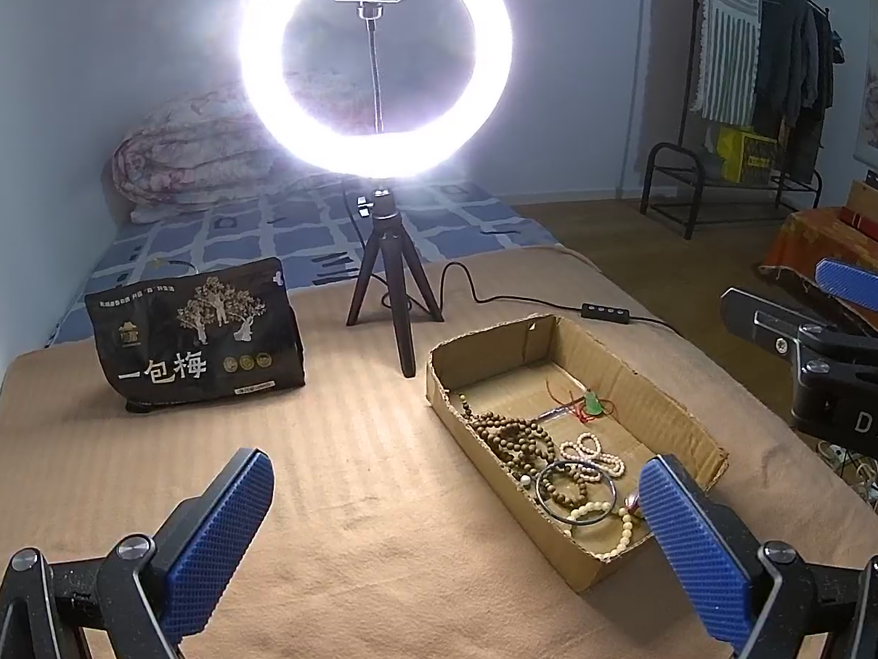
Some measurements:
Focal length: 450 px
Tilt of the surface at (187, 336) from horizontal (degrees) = 79°
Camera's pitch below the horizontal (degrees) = 34°
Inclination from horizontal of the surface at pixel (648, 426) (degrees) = 77°
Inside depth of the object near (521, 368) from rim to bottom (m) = 0.06 meters
